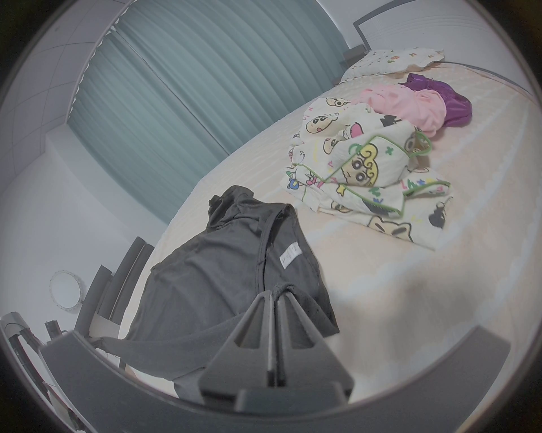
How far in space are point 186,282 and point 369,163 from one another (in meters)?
0.36

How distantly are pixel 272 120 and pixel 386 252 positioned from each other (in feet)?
5.20

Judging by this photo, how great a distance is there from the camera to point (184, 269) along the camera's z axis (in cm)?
30.5

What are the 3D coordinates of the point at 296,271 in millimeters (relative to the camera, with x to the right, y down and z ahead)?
(29, 61, 157)

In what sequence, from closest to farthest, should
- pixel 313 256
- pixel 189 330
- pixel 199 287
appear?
1. pixel 313 256
2. pixel 189 330
3. pixel 199 287

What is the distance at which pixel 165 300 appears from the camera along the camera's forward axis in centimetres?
27.4

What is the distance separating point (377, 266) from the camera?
0.11 m

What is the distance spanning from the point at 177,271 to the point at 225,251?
0.18 m

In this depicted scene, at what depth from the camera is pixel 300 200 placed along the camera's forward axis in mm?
237

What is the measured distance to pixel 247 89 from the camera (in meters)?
1.11

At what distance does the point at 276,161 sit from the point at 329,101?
0.23 meters

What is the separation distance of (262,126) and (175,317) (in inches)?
63.38

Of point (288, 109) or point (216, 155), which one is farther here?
point (216, 155)

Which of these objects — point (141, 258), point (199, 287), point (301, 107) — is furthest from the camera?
point (141, 258)

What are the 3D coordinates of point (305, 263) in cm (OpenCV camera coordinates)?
(3.8, 5.2, 15.6)

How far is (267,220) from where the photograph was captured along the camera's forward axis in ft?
0.71

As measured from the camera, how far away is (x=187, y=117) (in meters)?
1.23

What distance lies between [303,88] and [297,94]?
0.09 m

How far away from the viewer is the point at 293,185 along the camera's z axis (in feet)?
0.78

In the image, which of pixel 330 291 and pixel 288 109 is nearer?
pixel 330 291

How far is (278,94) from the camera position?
1162 mm

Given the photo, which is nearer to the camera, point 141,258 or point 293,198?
point 293,198

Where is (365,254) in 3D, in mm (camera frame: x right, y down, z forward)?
(93, 37, 126)
